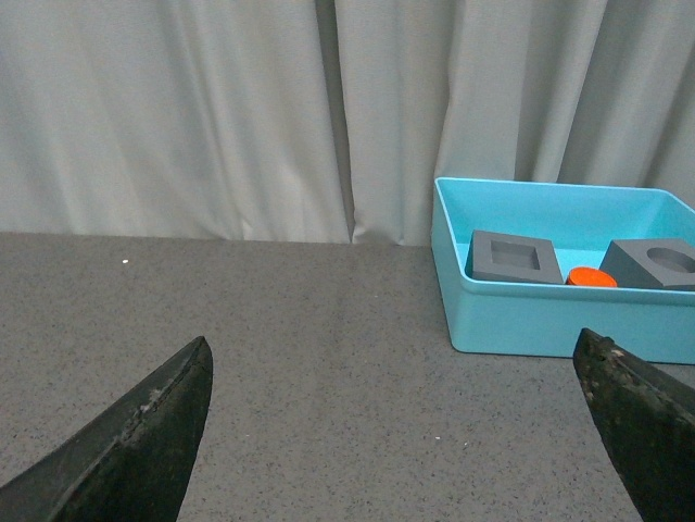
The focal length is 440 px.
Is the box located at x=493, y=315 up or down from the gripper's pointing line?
down

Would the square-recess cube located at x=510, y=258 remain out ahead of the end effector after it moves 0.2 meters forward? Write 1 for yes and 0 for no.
1

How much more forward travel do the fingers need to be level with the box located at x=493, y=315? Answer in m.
~0.267 meters

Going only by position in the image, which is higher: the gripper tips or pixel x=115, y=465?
the gripper tips

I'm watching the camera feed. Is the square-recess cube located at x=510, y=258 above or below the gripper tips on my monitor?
above

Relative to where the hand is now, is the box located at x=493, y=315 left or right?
right

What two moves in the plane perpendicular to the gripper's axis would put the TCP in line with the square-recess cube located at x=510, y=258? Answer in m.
0.174 meters right / 0.167 meters down

